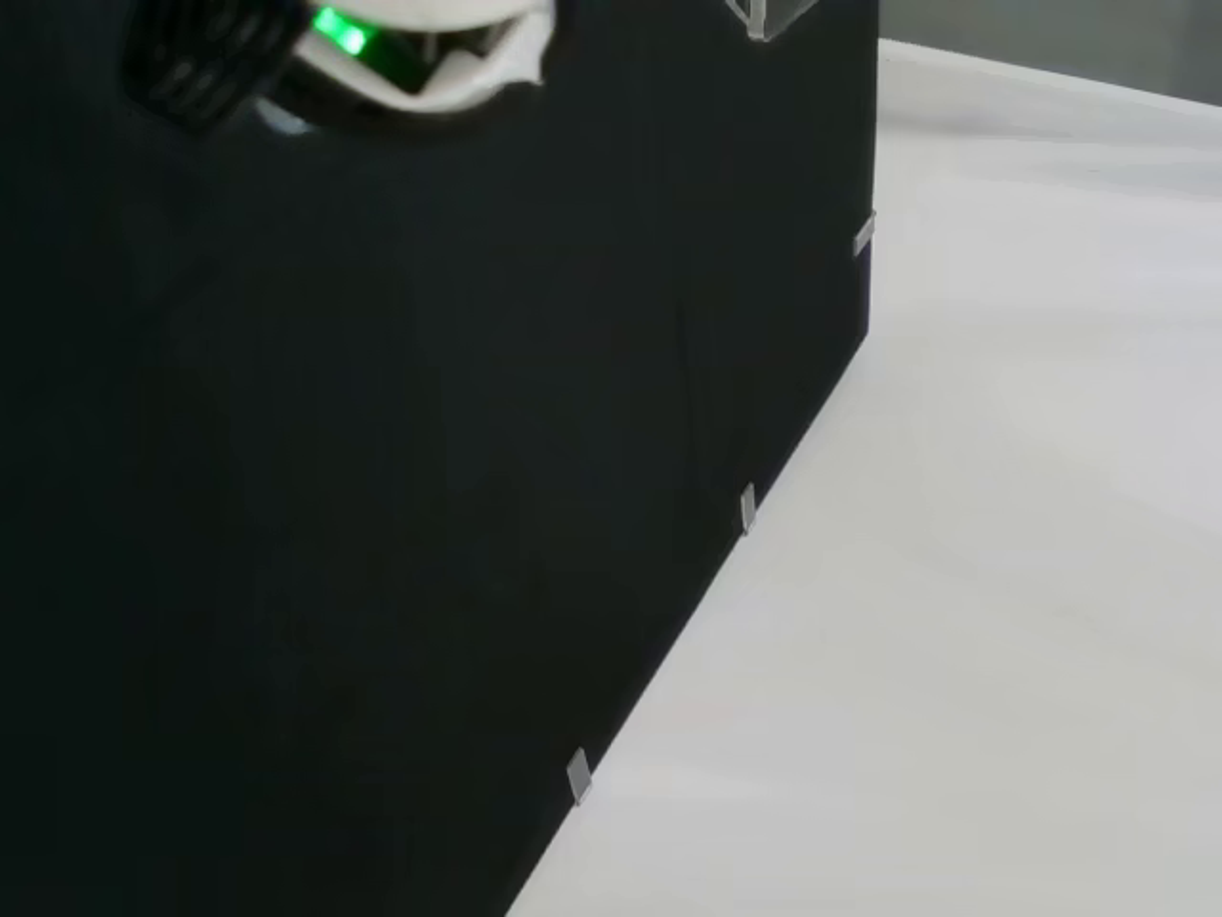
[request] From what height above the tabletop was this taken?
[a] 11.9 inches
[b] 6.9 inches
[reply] a
